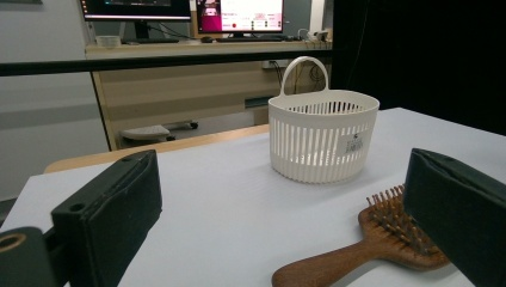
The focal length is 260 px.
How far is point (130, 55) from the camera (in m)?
1.21
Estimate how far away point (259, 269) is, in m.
0.23
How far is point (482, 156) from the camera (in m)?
0.43
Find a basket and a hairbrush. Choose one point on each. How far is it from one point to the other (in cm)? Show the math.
Basket: at (322, 121), depth ~ 31.0 cm
Hairbrush: at (395, 242), depth ~ 22.9 cm
Gap across the image ~ 12.2 cm
Depth gap = 31.0 - 22.9 = 8.1 cm
Total distance = sqrt(gap across the image**2 + depth gap**2) = sqrt(12.2**2 + 8.1**2) = 14.6 cm
